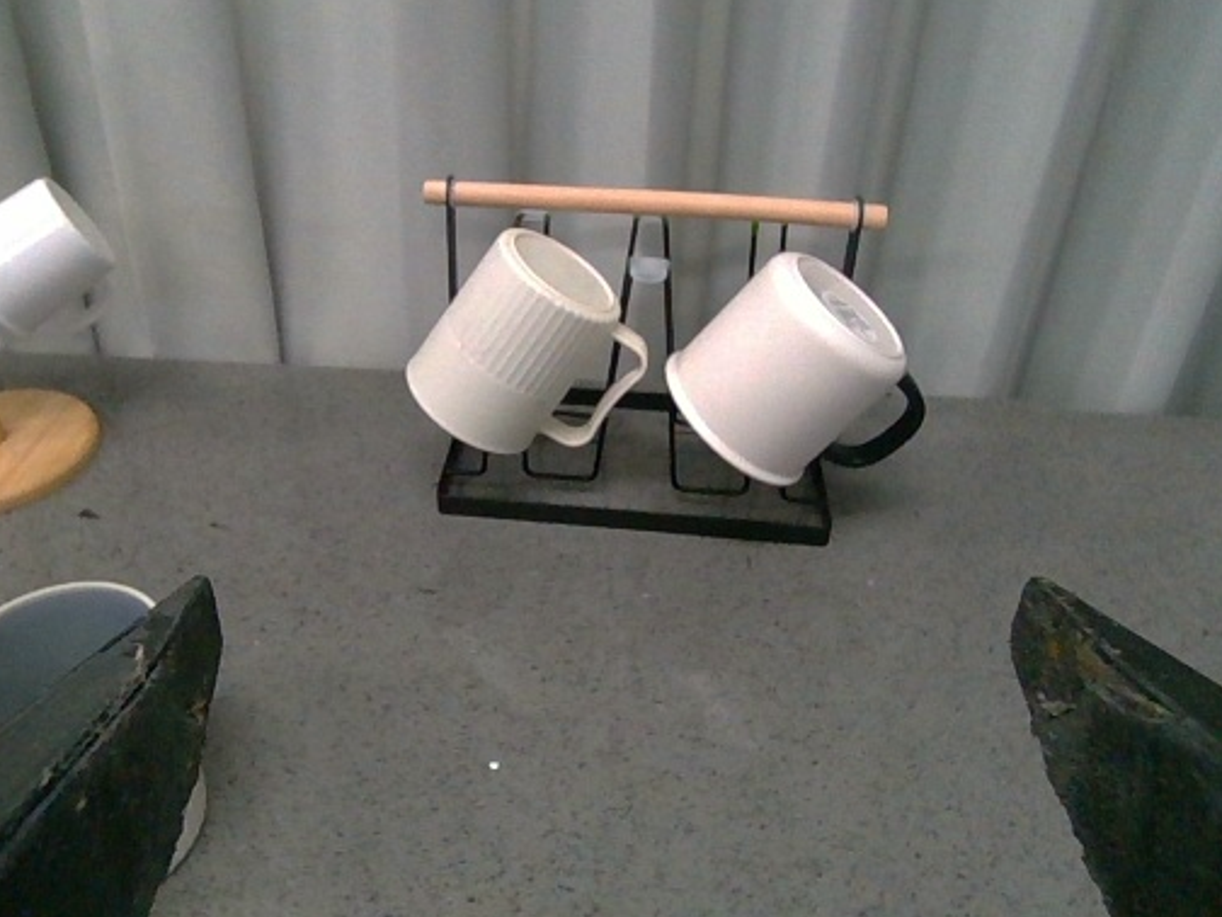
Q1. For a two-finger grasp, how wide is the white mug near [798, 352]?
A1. 108 mm

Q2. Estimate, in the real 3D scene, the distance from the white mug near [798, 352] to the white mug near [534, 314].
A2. 127 mm

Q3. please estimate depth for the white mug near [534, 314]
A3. 476 mm

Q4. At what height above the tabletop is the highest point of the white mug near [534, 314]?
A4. 160 mm

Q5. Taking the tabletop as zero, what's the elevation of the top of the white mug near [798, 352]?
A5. 159 mm

